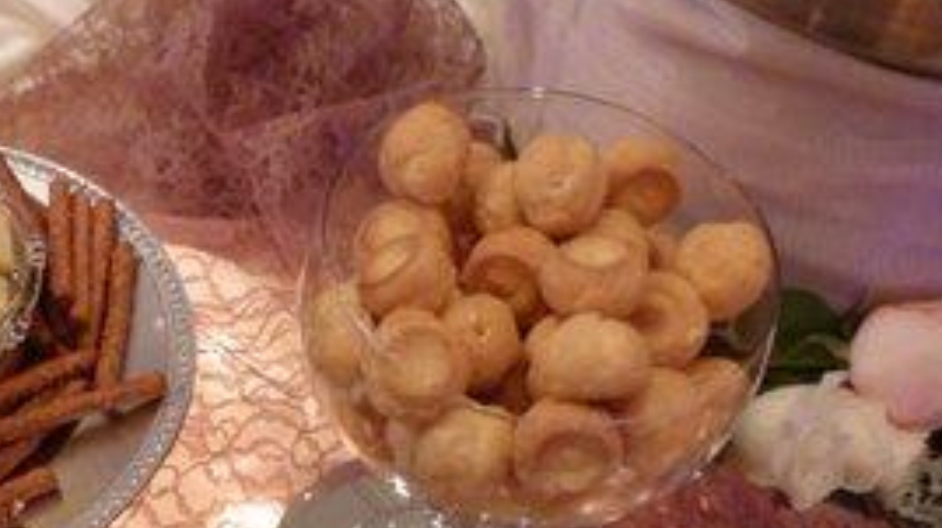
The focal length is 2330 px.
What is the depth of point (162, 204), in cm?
136.2
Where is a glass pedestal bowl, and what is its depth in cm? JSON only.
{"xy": [527, 372], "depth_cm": 105.2}
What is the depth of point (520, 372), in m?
1.059
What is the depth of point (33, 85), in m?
1.368
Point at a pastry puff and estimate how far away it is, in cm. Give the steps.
Pixel: (463, 452)
Edges: (418, 480), (513, 424)
Apparent span = sqrt((513 - 418)^2 + (480 - 424)^2) = 110 px
Actual span: about 4.8 cm
Distance = focal length * actual span / apparent span = 2330 * 4.8 / 110 = 101.7 cm
